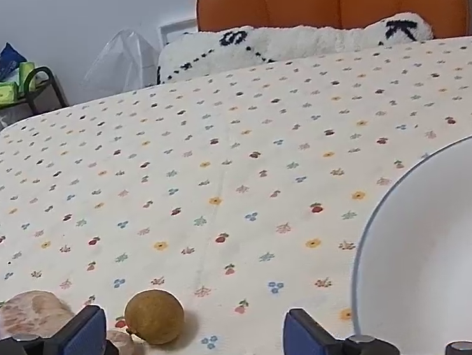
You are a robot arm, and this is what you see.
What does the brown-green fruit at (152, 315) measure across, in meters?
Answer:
Best guess: 0.028 m.
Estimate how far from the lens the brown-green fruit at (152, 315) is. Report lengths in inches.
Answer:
Approximately 8.2 in.
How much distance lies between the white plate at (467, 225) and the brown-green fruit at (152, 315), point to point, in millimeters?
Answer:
Roughly 150 mm in a straight line.
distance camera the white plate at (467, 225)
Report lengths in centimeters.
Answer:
It's 19.3 cm away.
